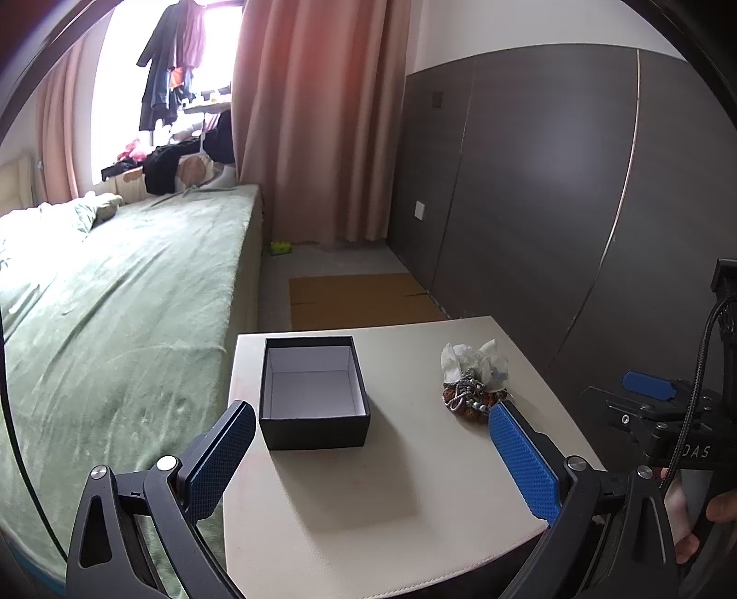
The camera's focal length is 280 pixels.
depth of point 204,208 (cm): 94.2
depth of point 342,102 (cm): 117.0
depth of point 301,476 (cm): 23.9
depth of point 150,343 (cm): 34.6
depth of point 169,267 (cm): 54.6
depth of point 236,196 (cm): 110.3
